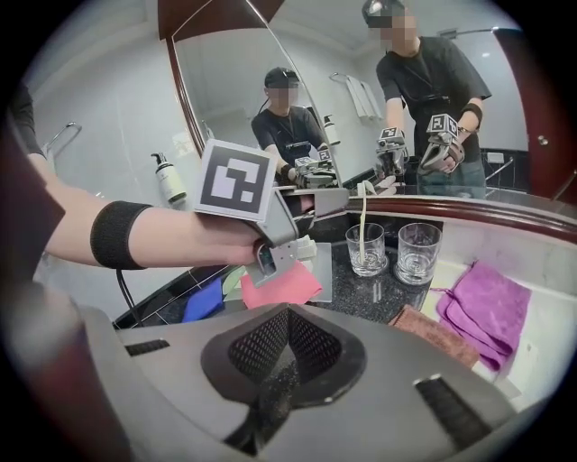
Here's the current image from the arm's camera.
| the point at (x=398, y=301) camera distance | 7.3 inches. |
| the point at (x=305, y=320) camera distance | 3.2 inches. |
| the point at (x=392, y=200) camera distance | 9.5 inches. |
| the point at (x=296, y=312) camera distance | 3.6 inches. |
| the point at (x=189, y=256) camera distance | 4.7 inches. |
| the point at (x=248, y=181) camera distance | 4.3 inches. |
